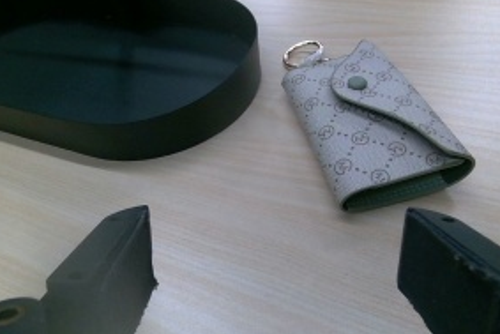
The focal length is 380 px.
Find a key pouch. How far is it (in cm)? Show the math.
Position in the image: (394, 158)
Endpoints: (316, 153), (425, 102)
Apparent size = √((425 - 316)² + (153 - 102)²) = 120 px
Physical size ≈ 5.9 cm
Distance = focal length × physical size / apparent size = 380 × 5.9 / 120 = 18.7 cm
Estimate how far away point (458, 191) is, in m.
0.186
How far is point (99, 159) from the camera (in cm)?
23.5
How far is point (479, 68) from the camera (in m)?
0.240
